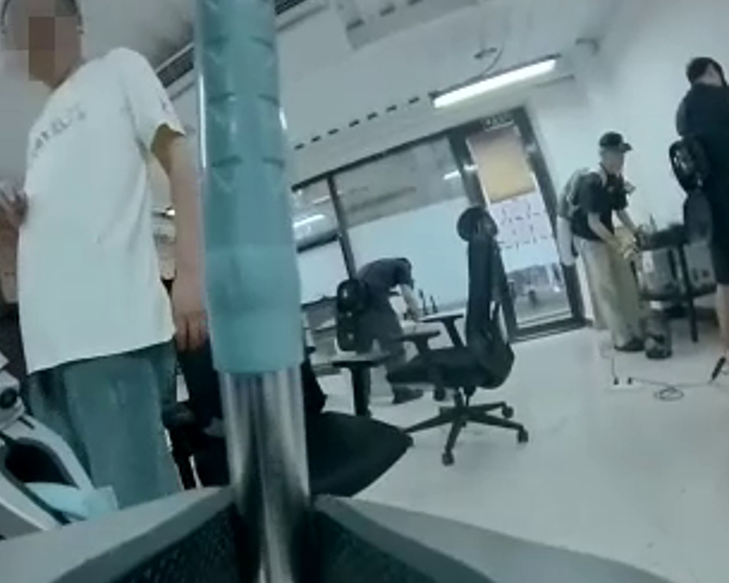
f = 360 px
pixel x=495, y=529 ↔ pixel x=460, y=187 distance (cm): 384
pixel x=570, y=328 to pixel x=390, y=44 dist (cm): 342
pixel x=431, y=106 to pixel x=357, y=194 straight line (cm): 139
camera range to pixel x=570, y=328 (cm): 398
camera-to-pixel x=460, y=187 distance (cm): 428
